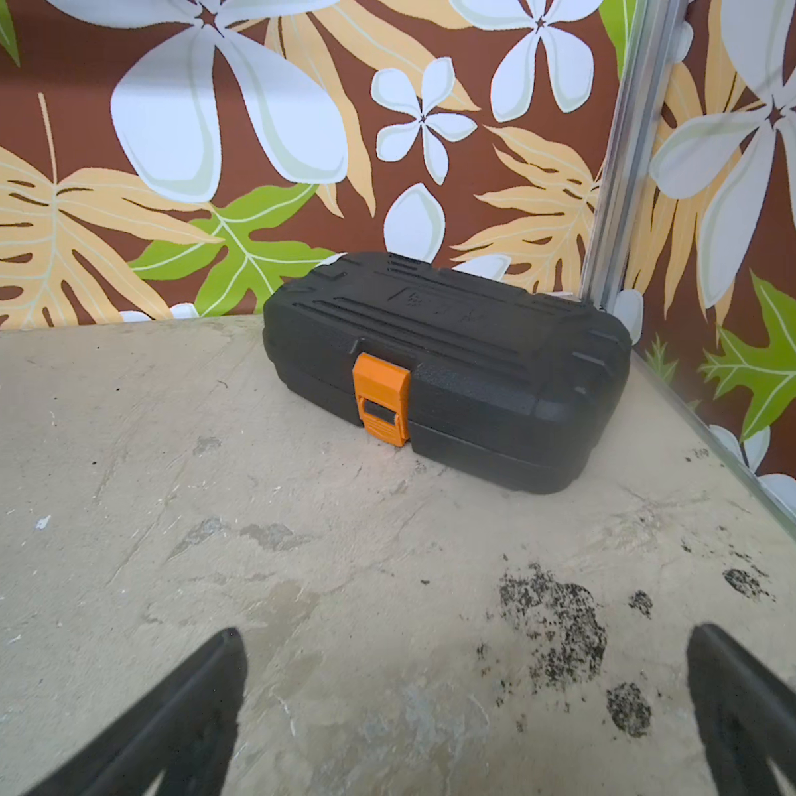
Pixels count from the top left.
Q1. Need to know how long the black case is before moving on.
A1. around 23.7 cm

